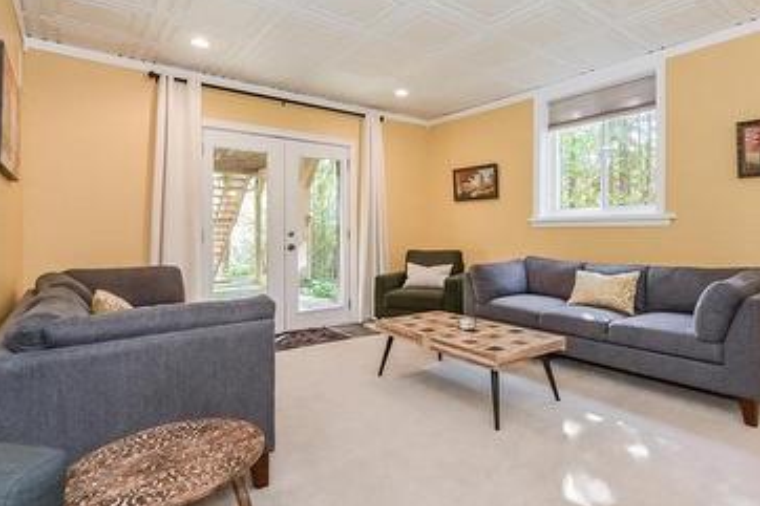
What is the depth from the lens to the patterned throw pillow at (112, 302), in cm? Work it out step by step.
Edges: (91, 306), (133, 306)
Physical span across the line of sight ≈ 22.9 cm
Apparent span = 133 − 91 = 42 px
Focal length ≈ 450 px
Depth = focal length × physical span / apparent span = 450 × 22.9 / 42 = 245.4 cm
